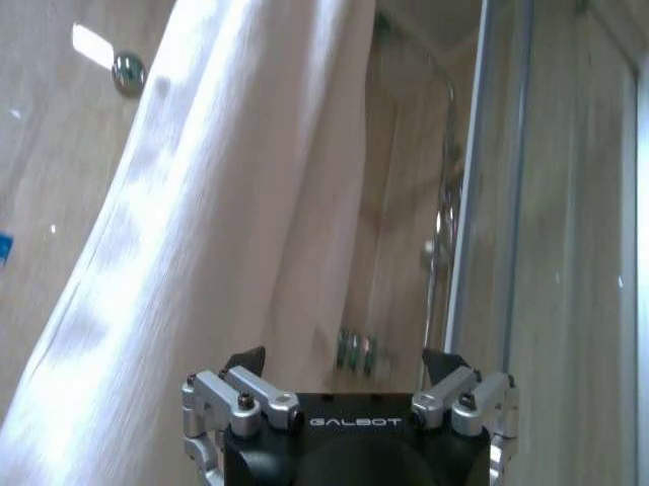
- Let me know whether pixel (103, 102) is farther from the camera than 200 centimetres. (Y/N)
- N
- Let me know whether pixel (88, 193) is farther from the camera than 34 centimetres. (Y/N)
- Y
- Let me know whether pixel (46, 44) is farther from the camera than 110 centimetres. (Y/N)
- N
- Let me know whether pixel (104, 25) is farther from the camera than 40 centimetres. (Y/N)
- Y
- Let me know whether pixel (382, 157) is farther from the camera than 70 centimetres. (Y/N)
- Y
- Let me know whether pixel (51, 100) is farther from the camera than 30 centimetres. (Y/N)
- Y
